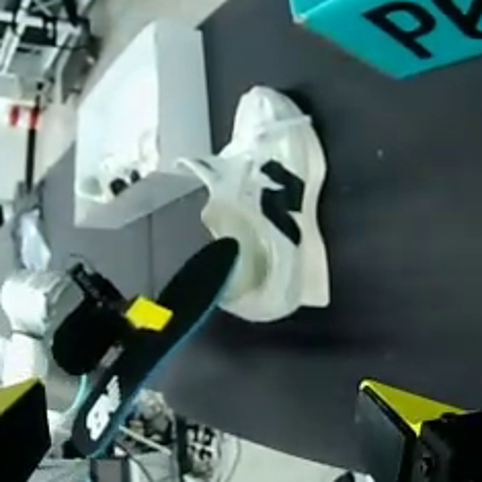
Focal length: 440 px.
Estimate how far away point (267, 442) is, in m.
0.546
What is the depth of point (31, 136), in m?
4.764
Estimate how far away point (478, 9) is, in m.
0.257
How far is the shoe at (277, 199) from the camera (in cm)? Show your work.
Physical size ≈ 14.3 cm
Endpoints: (203, 220), (321, 188)
Size in the image = √((321 - 203)² + (220 - 188)²) = 122 px
Distance from the camera = focal length × physical size / size in the image = 440 × 14.3 / 122 = 51.6 cm
